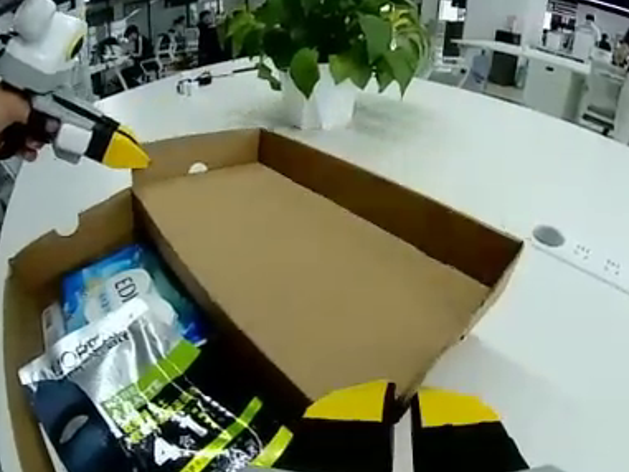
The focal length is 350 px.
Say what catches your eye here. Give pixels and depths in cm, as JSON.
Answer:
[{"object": "soft packets", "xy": [144, 403], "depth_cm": 16.4}]

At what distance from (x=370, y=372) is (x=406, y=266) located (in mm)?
92

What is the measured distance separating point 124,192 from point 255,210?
0.138 meters

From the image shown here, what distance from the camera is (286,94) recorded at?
24.57 inches

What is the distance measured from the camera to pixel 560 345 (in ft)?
0.720

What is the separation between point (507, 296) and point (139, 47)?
5.901m

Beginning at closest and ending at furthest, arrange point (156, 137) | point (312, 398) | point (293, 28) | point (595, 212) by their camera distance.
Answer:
point (312, 398), point (595, 212), point (293, 28), point (156, 137)

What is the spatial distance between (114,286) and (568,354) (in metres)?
0.388

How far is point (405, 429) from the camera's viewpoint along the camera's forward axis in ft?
0.634

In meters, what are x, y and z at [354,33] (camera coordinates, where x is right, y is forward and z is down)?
(0.047, 0.485, -0.320)

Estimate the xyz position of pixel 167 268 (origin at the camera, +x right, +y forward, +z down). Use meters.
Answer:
(-0.124, 0.272, 0.026)

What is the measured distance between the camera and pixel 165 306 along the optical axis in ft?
0.798

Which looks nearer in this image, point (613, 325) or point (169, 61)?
point (613, 325)

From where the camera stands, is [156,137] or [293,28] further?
[156,137]

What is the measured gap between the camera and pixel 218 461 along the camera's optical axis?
0.140 metres

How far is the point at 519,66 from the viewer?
368.3cm

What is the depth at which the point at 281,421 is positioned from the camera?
0.163 metres

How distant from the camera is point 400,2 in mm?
479
